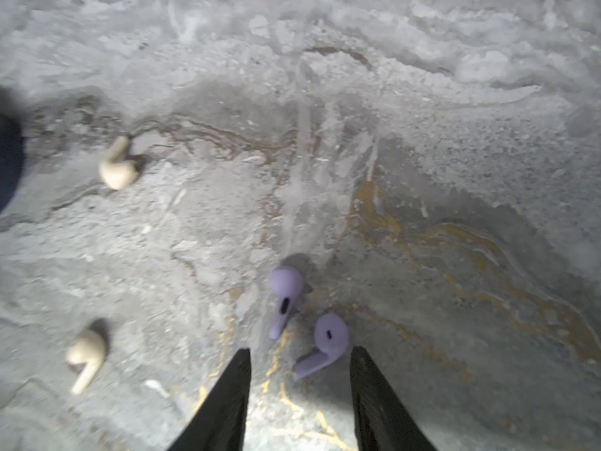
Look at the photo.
> If a tool must reach the cream earbud at x=86, y=353 from the side not facing the lilac earbud at x=329, y=329, is that left or right, from the camera's view? Answer in JSON.
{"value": "left"}
> When packing items in order from the camera's right side to its left side, would the gripper be packed before the cream earbud at x=86, y=353? Answer in JSON.
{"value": "yes"}
